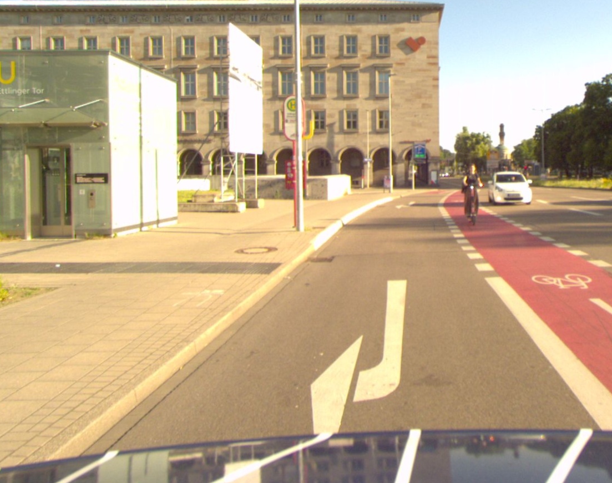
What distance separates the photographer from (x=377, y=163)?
58.4m

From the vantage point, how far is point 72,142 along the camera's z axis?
1255 centimetres

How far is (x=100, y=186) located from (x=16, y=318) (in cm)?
623

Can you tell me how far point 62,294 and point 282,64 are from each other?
5180 centimetres

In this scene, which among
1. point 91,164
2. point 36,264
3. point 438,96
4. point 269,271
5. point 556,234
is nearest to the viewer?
point 269,271

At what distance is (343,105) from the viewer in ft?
180

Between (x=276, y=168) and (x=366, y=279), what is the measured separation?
50.1 meters

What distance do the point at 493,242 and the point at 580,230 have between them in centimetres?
290

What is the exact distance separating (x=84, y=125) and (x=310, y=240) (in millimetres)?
5536

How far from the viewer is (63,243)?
13183 millimetres

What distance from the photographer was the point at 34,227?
525 inches

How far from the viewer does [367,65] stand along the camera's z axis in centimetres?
5367

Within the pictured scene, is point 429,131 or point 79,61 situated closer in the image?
point 79,61

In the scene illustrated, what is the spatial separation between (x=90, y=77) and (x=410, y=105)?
4566 cm

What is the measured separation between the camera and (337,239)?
43.5ft

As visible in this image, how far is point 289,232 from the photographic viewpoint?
44.5ft

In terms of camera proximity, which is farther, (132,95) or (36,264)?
(132,95)

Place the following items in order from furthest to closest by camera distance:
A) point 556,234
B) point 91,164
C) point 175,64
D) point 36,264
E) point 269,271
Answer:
point 175,64 → point 91,164 → point 556,234 → point 36,264 → point 269,271

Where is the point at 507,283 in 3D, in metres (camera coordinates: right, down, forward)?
(3.06, 0.65, 7.23)

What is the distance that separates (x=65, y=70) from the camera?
40.4 feet

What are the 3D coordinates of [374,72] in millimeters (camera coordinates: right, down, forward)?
(7786, -18489, 53646)

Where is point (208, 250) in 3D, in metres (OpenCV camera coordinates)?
(-1.78, 0.14, 10.93)
